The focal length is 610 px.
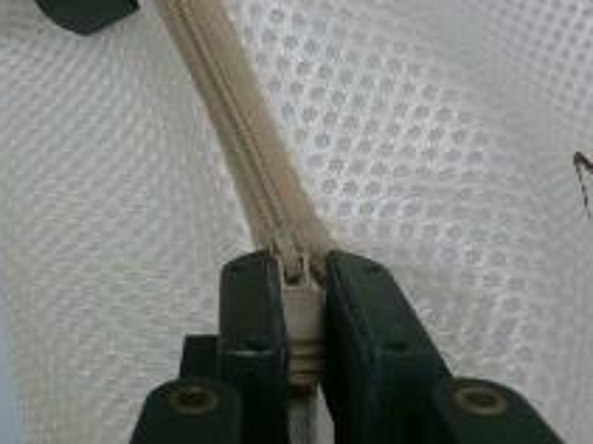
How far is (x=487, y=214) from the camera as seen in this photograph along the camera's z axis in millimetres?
115

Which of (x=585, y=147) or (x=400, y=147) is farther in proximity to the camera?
(x=585, y=147)

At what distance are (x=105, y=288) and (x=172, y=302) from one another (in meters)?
0.017

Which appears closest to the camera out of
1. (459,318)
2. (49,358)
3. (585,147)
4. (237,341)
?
(237,341)

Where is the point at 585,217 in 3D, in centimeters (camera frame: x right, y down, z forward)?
(6.7, -0.1, 14.8)

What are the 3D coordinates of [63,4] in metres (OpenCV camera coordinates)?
(-0.052, -0.049, 0.136)

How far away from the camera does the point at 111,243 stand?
5.19 inches

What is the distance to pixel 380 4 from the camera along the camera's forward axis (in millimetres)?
124

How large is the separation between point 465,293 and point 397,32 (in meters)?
0.051

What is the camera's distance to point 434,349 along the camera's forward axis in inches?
2.96

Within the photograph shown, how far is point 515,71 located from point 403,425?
0.107m

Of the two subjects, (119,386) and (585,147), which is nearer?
(119,386)

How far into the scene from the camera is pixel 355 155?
11.2 cm

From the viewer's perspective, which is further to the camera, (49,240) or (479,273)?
(49,240)

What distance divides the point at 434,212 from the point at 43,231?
0.285 ft

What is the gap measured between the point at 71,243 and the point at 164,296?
1.07 inches

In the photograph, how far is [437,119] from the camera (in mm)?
117

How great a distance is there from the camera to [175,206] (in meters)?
0.126

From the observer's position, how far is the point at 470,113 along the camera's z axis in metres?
0.120

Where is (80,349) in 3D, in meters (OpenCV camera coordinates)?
(-0.046, 0.027, 0.126)

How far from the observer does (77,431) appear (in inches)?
4.82

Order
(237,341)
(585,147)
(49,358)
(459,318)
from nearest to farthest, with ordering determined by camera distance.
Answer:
1. (237,341)
2. (459,318)
3. (49,358)
4. (585,147)

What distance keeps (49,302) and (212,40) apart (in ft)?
0.222
